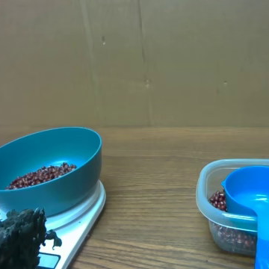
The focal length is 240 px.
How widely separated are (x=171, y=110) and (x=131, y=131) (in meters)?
0.120

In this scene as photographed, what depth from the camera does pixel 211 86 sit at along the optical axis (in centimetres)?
56.3

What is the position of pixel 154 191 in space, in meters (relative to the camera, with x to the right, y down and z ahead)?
(0.034, 0.096, 0.405)

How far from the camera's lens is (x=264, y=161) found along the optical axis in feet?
1.028

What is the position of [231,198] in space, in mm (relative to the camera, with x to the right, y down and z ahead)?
(109, 72, 262)

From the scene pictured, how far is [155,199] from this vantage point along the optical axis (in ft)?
1.276

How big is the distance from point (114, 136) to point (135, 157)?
0.131m

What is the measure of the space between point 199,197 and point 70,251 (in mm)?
165

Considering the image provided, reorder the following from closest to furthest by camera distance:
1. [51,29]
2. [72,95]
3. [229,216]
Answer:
[229,216], [51,29], [72,95]

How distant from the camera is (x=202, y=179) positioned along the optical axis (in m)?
0.297

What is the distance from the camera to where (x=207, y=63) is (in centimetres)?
54.5

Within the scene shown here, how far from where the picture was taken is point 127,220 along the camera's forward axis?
354 millimetres

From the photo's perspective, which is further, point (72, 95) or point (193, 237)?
point (72, 95)

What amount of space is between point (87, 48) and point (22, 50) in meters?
0.189

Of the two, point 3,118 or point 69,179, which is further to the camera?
point 3,118

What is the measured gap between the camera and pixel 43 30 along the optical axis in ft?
2.097

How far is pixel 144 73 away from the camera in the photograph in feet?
1.978
